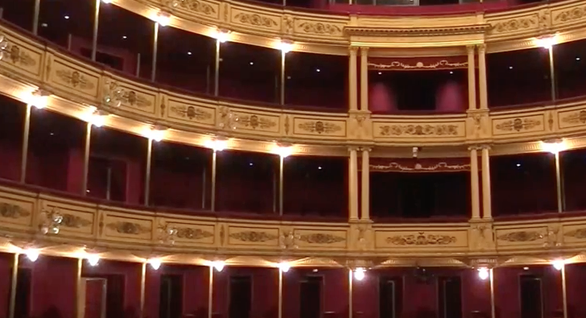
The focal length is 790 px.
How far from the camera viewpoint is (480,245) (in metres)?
24.4

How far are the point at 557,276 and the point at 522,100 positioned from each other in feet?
22.2

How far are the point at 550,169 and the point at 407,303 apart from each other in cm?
699

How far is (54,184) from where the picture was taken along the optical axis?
23.2 m

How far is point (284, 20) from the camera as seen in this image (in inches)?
1051

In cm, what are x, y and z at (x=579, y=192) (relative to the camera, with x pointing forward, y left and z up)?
(2677, -992, -116)

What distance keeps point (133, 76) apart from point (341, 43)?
293 inches

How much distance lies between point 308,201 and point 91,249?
32.6ft

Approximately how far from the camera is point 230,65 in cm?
2816

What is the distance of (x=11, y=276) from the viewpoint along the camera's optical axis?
19264 mm

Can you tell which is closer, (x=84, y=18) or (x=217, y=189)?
(x=84, y=18)

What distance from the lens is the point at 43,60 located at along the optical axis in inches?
761

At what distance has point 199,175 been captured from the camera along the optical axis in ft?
90.5

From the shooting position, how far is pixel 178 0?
24734mm

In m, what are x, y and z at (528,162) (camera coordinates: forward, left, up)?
(27.32, -8.29, -0.12)

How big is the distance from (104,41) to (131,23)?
1.51m

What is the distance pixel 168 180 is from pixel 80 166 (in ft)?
13.0

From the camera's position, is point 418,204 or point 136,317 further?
point 418,204

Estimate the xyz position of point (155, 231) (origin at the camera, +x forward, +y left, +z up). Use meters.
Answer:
(22.27, 3.73, -1.98)

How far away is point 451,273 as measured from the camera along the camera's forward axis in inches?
1031
